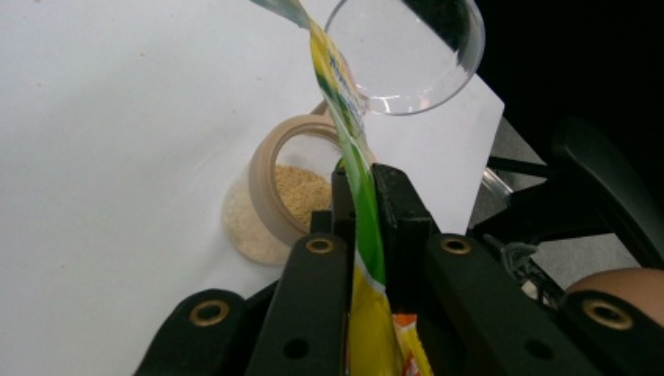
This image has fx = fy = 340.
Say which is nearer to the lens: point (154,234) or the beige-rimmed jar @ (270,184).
beige-rimmed jar @ (270,184)
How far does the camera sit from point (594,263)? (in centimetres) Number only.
169.0
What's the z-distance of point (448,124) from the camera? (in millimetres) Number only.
402
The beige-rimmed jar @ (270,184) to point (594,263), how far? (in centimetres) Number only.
206.2
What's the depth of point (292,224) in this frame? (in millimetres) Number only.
174
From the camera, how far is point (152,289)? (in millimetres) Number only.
215
